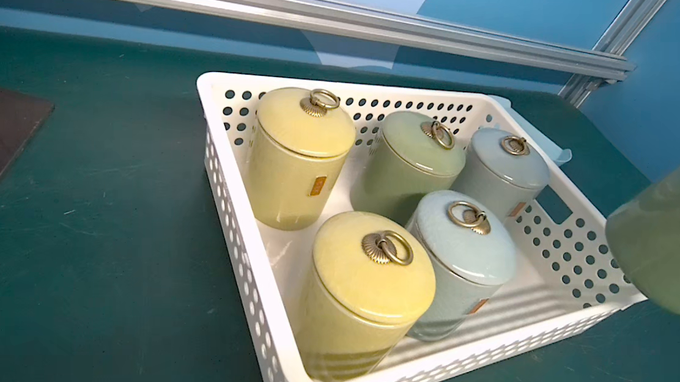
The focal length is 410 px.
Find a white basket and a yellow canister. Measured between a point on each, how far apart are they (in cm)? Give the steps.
White basket: at (419, 366), depth ≈ 21.7 cm
Yellow canister: at (366, 294), depth ≈ 22.4 cm
Difference across the image ≈ 4.3 cm
Depth difference = 22.4 − 21.7 = 0.7 cm
Distance = √(difference across the image² + depth difference²) = √(4.3² + 0.7²) = 4.4 cm
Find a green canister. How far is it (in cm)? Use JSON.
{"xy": [415, 162], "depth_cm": 32.9}
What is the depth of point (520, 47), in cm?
62.6
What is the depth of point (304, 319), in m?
0.257
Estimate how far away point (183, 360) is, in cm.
25.9
